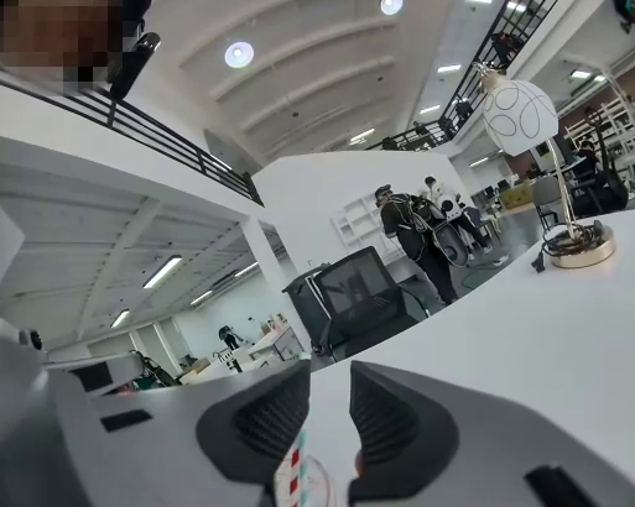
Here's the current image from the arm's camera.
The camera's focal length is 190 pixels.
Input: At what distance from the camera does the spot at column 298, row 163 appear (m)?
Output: 4.19m from the camera.
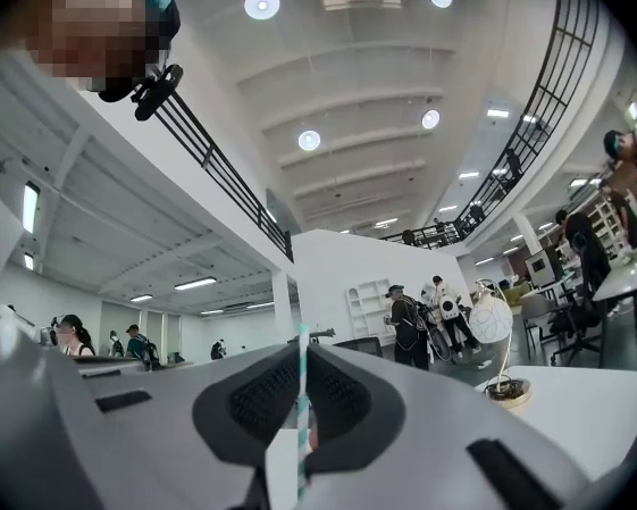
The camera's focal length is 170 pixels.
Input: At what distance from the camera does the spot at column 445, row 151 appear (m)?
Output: 5.57m from the camera.
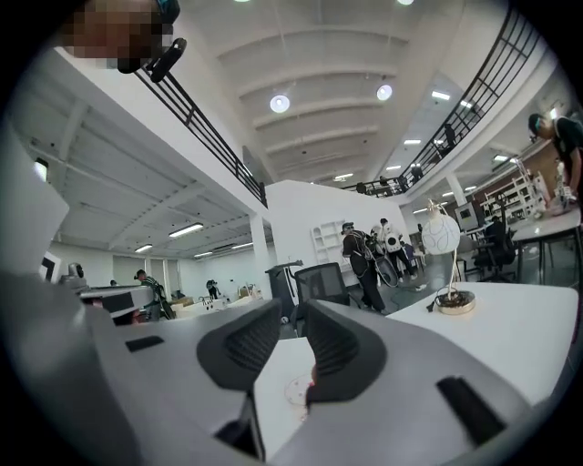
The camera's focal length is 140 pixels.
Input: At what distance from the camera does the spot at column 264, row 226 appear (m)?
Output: 4.48m from the camera.
